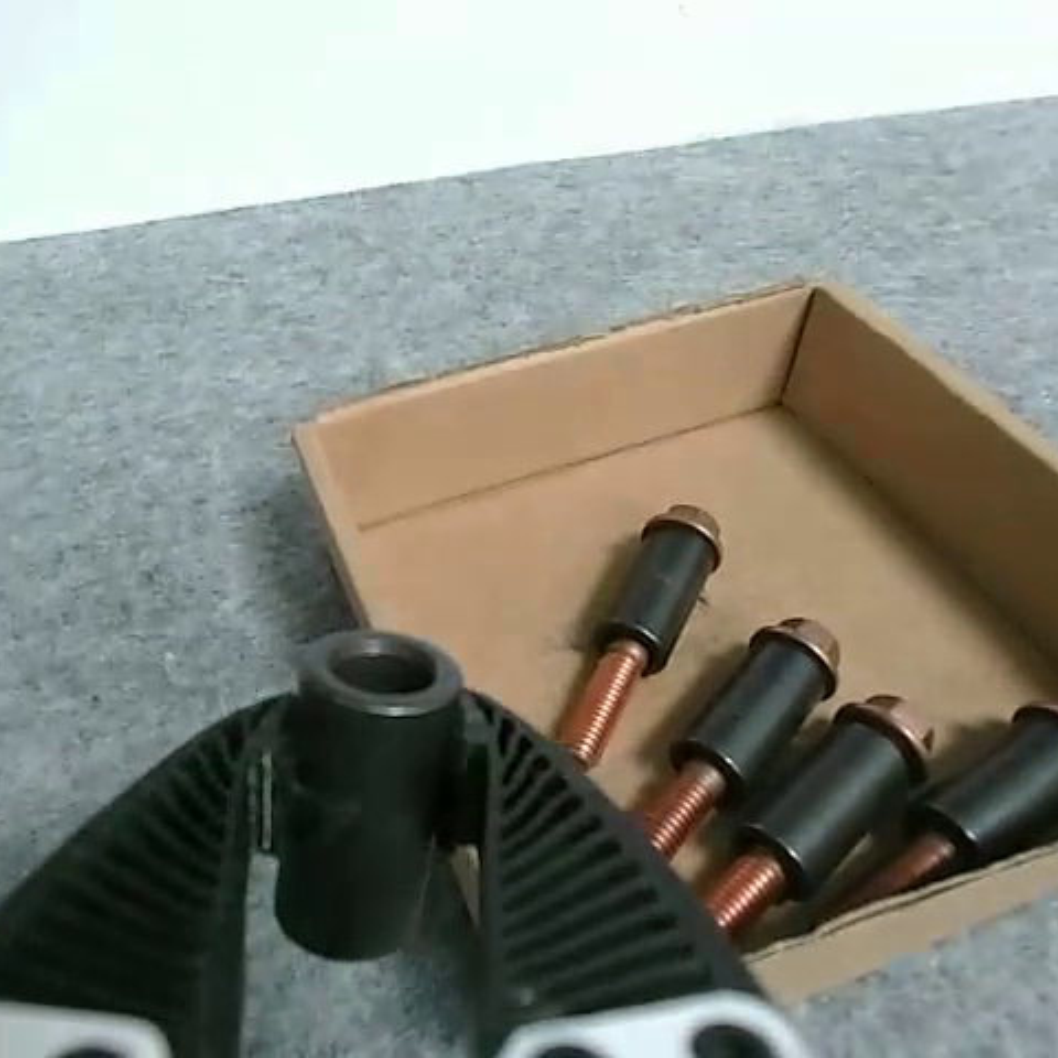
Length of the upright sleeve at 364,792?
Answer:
4.0cm.
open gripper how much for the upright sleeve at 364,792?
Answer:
2.3cm.
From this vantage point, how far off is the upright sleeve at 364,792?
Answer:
11.2cm.
